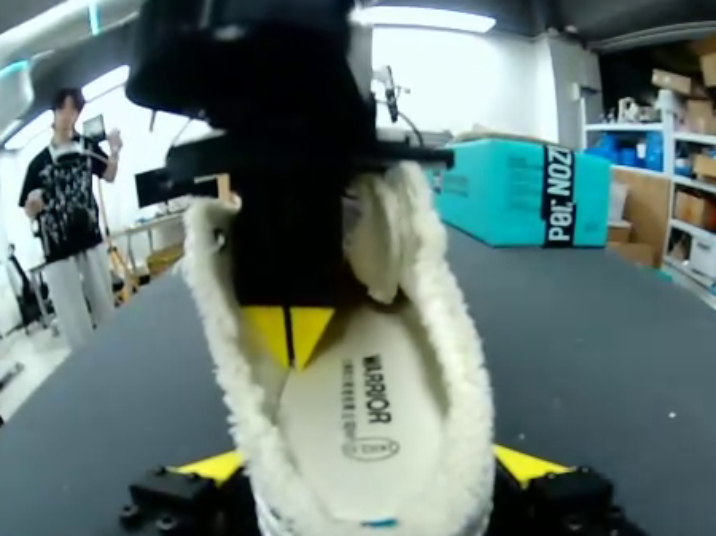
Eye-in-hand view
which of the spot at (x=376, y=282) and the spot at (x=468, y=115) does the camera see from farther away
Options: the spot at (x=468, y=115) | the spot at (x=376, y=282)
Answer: the spot at (x=468, y=115)
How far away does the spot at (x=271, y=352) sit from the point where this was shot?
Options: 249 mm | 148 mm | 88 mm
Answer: 148 mm
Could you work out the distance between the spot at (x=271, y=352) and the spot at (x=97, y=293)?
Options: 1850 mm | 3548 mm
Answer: 1850 mm
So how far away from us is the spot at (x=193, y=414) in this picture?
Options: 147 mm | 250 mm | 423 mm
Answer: 147 mm
